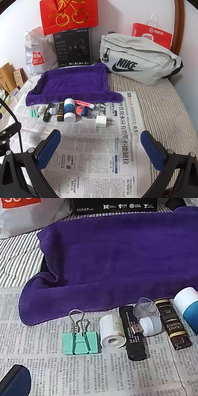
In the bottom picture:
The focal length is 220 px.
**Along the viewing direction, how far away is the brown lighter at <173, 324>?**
approximately 26.9 centimeters

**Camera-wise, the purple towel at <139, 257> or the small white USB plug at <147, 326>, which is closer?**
the small white USB plug

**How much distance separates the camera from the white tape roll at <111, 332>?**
approximately 24.6 centimeters

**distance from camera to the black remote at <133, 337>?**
approximately 25.8 centimeters

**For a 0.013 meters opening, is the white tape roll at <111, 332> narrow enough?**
nope

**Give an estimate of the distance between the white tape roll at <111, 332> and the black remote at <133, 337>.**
approximately 2.8 centimeters

